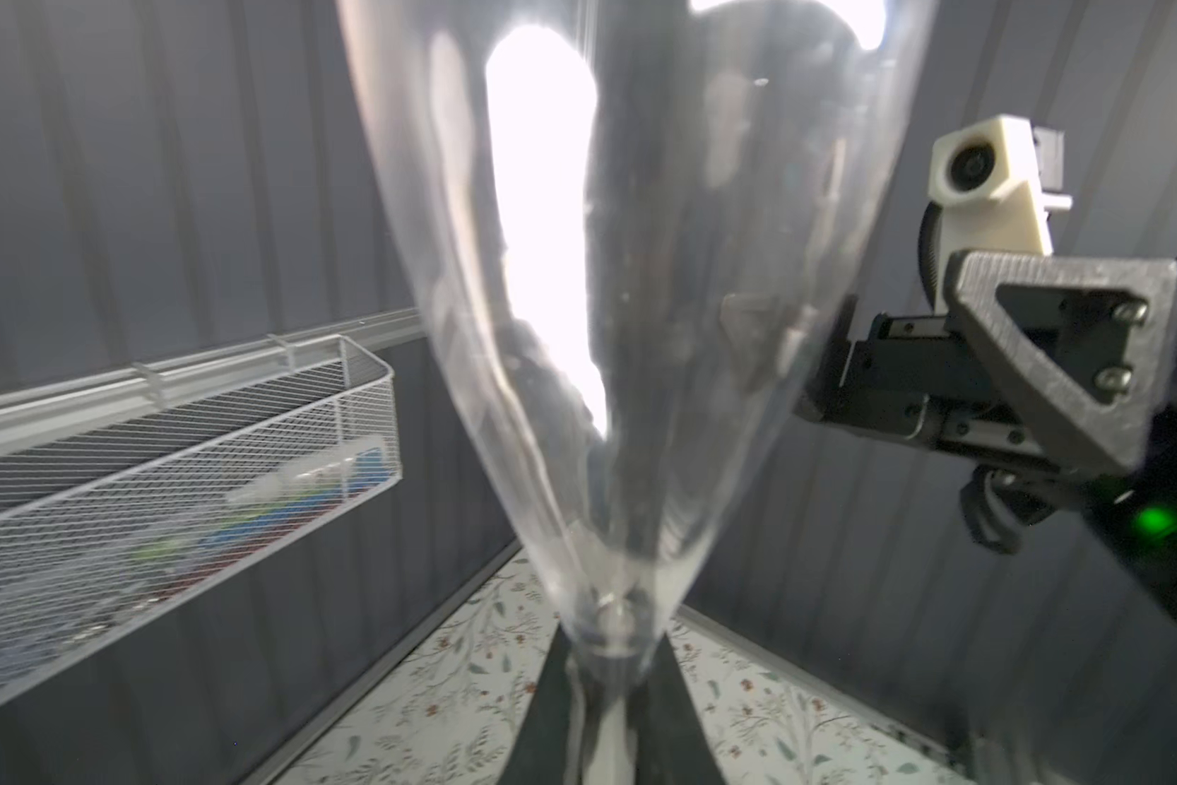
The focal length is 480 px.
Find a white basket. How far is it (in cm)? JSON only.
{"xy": [66, 568], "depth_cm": 28.6}
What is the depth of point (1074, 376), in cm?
16.0
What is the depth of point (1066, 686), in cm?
57.9
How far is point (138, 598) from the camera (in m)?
0.310
